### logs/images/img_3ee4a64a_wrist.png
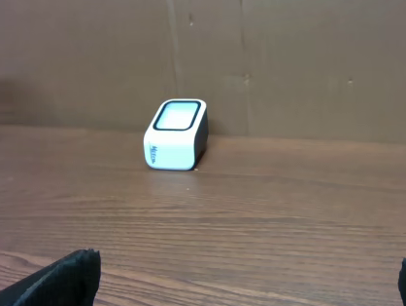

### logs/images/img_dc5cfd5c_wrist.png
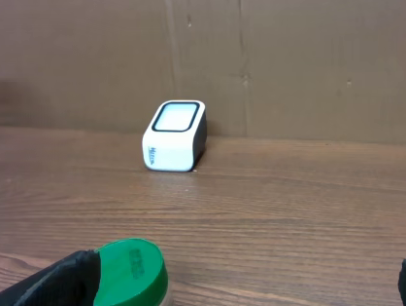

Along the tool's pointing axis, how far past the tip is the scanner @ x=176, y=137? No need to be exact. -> 40cm
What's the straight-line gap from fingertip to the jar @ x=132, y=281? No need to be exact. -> 16cm
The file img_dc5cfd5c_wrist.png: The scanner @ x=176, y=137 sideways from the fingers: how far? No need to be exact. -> left: 12cm
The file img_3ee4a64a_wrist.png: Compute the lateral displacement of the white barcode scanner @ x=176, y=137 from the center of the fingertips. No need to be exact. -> left: 12cm
